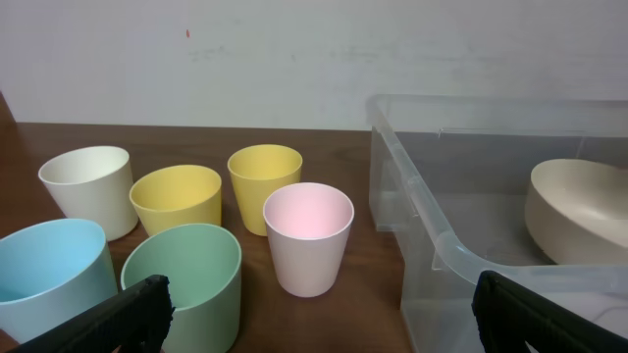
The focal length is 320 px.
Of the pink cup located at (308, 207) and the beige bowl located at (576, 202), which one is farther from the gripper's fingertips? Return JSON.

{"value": "beige bowl"}

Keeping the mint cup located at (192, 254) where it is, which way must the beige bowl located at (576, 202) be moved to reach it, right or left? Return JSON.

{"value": "left"}

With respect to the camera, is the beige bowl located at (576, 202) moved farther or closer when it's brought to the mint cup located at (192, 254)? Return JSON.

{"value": "closer"}

